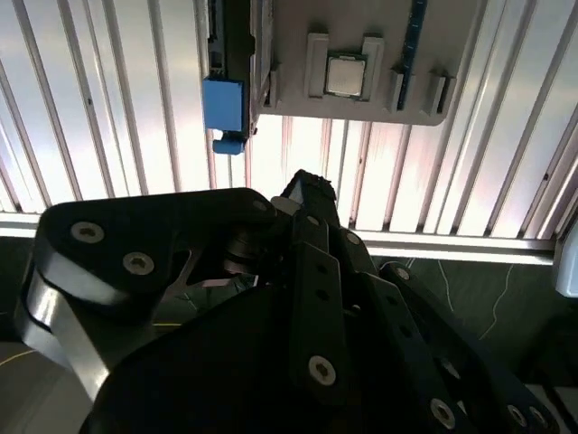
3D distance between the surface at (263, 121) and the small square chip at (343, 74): 9 cm.
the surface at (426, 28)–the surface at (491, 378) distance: 30 cm.
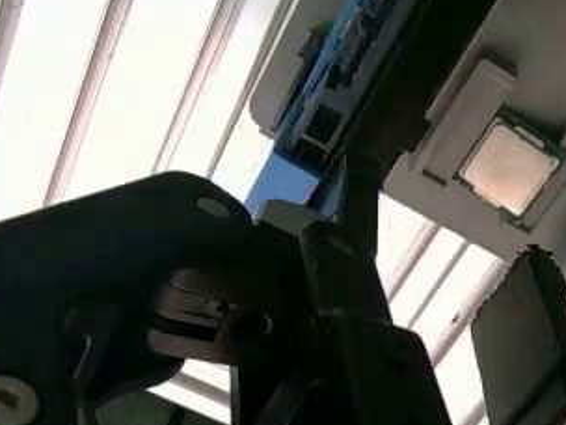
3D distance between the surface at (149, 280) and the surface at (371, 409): 3 cm.
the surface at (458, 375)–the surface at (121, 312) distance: 31 cm.
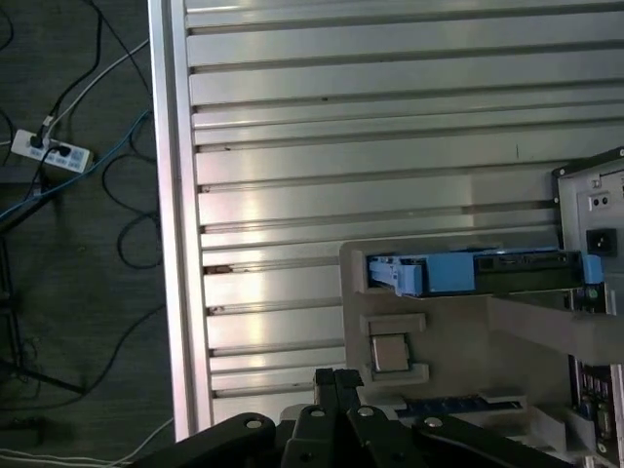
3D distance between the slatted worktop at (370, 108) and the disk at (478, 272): 22 cm.
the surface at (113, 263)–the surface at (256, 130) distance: 101 cm.
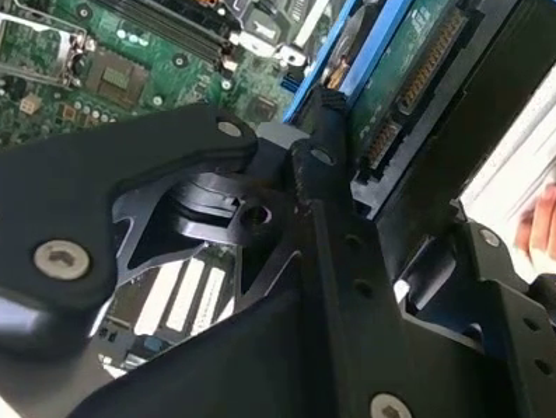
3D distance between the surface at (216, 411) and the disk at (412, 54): 9 cm.
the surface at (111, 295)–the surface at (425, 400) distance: 4 cm.
